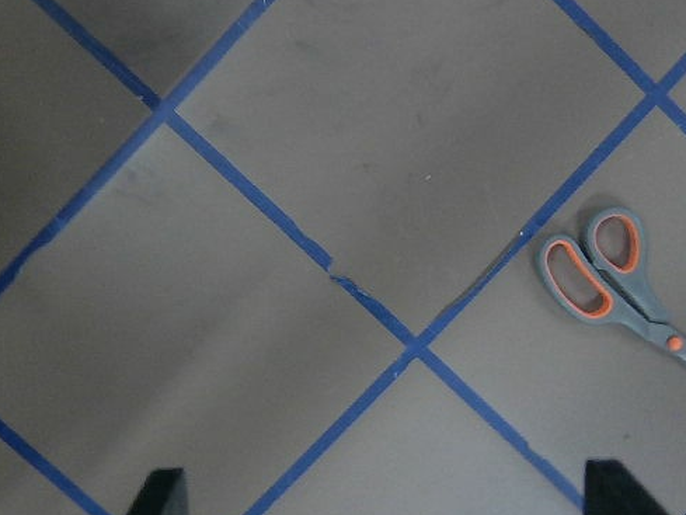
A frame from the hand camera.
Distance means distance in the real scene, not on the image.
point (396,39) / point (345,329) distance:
200 millimetres
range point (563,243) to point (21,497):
415 millimetres
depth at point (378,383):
461 millimetres
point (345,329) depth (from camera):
455 millimetres
